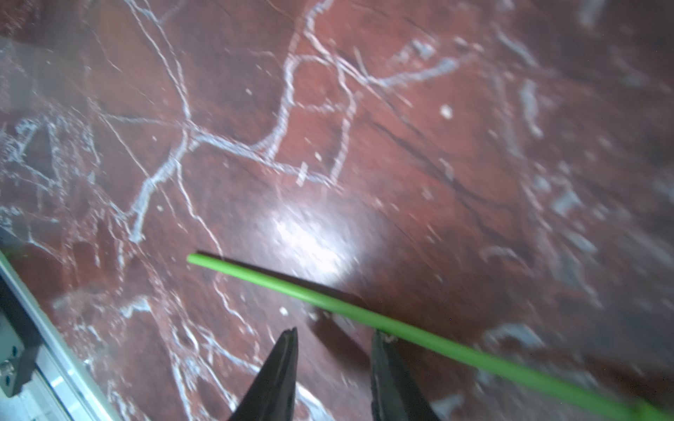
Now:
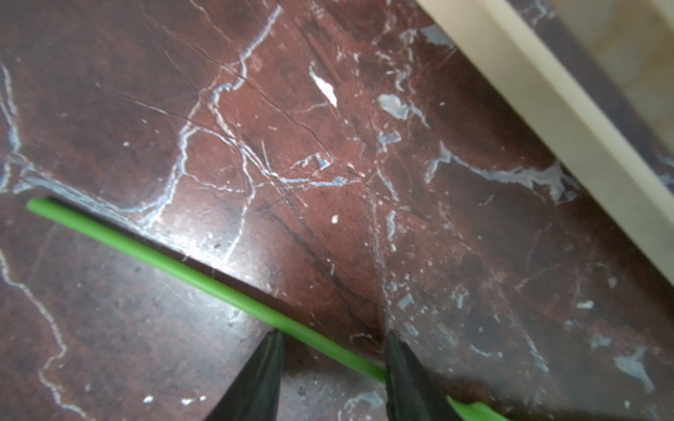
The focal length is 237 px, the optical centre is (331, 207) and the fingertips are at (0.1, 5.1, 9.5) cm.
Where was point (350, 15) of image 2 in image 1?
out of view
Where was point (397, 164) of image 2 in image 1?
[530, 16]
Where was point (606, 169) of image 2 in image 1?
out of view
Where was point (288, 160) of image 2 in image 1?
[383, 58]
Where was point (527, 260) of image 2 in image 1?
out of view
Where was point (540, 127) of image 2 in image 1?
out of view
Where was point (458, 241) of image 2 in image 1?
[662, 98]
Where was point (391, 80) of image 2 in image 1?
out of view
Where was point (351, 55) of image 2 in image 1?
out of view
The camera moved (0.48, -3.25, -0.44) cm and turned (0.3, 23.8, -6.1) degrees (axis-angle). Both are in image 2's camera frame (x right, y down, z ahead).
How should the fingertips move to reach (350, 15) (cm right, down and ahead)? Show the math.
In image 1: out of view, so can't triangulate
Estimated depth ≈ 9.0 cm
Right of the camera ≈ 0.7 cm
Down from the camera ≈ -6.8 cm
From the fingertips = (right, down, depth) - fingertips = (0.7, -6.8, 9.0) - (0.1, 5.1, 9.5) = (0.6, -11.9, -0.5) cm
Between the fingers? no
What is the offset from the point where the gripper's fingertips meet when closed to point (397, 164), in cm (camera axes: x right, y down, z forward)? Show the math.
In image 1: (530, 16)
Lens distortion: small
Without the rotation = (530, 16) rotated by (-0.3, -23.8, 6.1) degrees = (413, 71)
Parallax in y = 71 - 164 = -93 px
Pixels from centre = 71 - 207 = -136 px
Depth = (focal length · move down - pixels from centre · move ahead) / parallax = (237 · (-3.25) - (-136) · (-0.44)) / (-93) = (-770.25 - 59.84) / (-93) = -830.09 / (-93) = 8.9 cm
Right of the camera = (x - centre x) · depth / focal length = (397 - 331) · 8.9 / 237 = 2.5 cm
Down from the camera = (y - centre y) · depth / focal length = (164 - 207) · 8.9 / 237 = -1.6 cm
From the fingertips = (right, down, depth) - fingertips = (2.5, -1.6, 8.9) - (0.1, 5.1, 9.5) = (2.4, -6.7, -0.6) cm
Between the fingers? no
